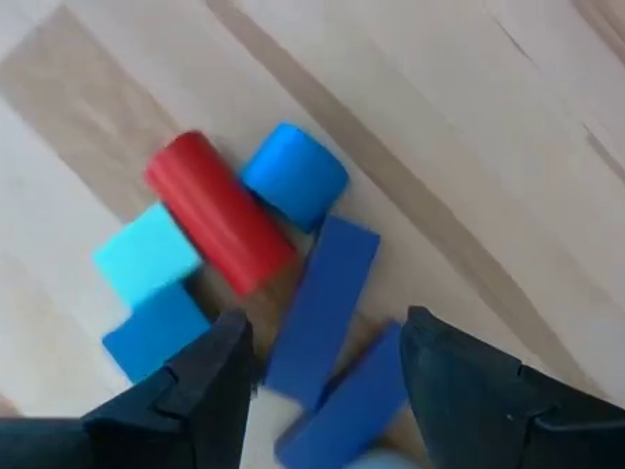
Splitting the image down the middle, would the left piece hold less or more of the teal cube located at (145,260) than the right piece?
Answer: More
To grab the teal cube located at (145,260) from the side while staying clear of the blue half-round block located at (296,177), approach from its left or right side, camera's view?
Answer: Left
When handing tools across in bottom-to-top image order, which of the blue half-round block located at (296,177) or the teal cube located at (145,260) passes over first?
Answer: The teal cube
